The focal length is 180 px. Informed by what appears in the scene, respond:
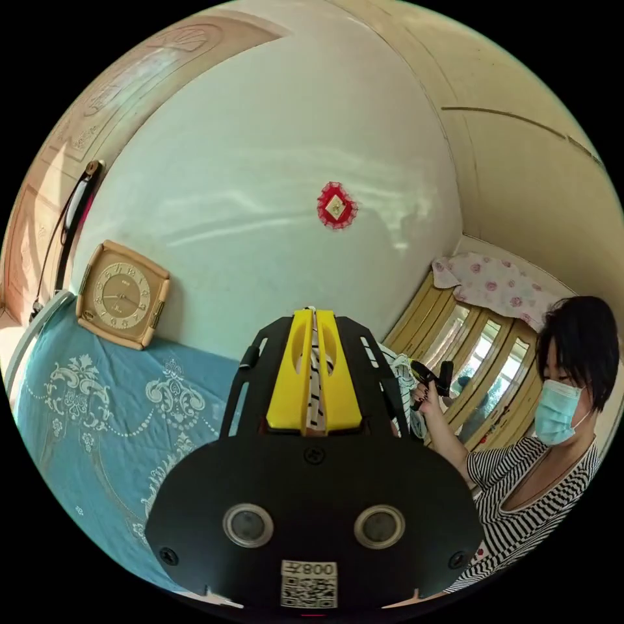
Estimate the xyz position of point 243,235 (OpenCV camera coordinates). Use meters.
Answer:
(-0.482, -0.561, 1.136)

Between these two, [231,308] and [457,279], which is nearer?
[231,308]

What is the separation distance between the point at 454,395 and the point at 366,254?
2407mm

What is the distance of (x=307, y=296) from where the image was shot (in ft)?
5.569

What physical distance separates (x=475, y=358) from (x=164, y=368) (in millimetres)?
3432

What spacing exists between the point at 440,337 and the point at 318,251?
2.227m

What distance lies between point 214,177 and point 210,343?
47.95 inches

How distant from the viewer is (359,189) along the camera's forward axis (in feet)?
4.653

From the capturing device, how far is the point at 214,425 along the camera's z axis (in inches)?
33.36

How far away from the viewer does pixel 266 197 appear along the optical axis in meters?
1.087

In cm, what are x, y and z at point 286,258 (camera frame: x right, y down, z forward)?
(-21.7, -46.8, 140.2)

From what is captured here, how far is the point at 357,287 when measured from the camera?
2024 millimetres

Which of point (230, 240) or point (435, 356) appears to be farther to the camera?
point (435, 356)

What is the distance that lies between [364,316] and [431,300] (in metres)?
1.218

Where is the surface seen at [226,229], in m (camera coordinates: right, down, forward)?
(-0.574, -0.577, 1.051)

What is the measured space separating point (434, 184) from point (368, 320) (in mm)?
2261

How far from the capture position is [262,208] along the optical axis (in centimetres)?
110.9

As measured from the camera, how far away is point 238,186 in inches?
37.32

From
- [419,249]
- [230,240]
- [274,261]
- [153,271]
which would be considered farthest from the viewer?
[419,249]

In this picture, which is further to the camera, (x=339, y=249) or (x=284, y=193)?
(x=339, y=249)

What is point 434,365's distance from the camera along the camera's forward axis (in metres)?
2.365

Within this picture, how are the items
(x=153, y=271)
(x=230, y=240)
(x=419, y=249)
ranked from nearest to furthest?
(x=153, y=271) < (x=230, y=240) < (x=419, y=249)

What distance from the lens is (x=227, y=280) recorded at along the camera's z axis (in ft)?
4.012
